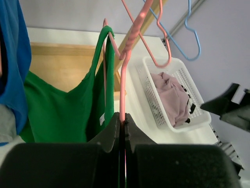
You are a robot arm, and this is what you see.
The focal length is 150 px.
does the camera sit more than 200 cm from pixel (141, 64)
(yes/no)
no
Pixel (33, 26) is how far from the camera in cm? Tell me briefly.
About 60.0 cm from the camera.
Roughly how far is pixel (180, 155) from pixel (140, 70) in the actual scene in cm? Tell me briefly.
roughly 74.9 cm
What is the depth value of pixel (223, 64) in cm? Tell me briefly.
Maybe 78.2 cm.
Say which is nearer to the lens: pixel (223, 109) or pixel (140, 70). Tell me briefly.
pixel (223, 109)
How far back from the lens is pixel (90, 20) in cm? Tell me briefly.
Maybe 67.9 cm.
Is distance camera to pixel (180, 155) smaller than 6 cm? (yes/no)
yes
